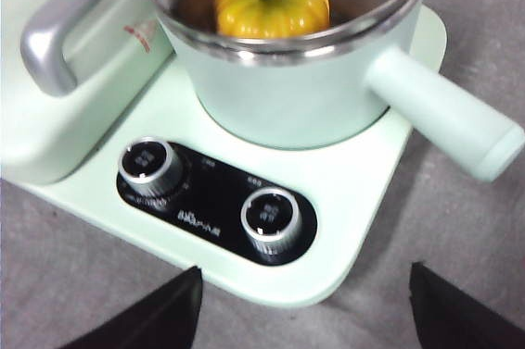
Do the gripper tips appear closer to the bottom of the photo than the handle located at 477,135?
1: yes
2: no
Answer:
1: yes
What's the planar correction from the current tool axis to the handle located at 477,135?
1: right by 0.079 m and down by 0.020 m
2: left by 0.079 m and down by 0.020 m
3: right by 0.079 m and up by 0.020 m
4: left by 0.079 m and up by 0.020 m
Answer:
3: right by 0.079 m and up by 0.020 m
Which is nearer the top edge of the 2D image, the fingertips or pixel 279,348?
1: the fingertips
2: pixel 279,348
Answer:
1: the fingertips
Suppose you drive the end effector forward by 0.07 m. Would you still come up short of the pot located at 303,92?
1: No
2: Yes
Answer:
2: Yes
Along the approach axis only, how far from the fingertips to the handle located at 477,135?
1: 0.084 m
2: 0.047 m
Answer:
1: 0.084 m
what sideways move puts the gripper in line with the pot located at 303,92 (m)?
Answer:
Left by 0.001 m
